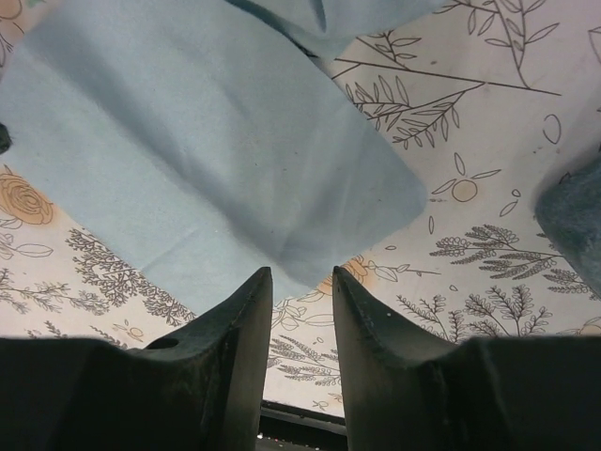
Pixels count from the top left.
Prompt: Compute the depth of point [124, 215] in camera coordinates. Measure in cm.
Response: Depth: 16.5 centimetres.

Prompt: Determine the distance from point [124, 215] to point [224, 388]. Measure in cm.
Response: About 12.5 centimetres, straight-line.

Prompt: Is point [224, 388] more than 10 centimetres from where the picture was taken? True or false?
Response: False.

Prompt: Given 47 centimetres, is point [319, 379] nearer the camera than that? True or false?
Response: True.

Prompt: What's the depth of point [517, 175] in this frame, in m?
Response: 0.132 metres.

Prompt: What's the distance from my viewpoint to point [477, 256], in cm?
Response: Looks like 15.3 centimetres.

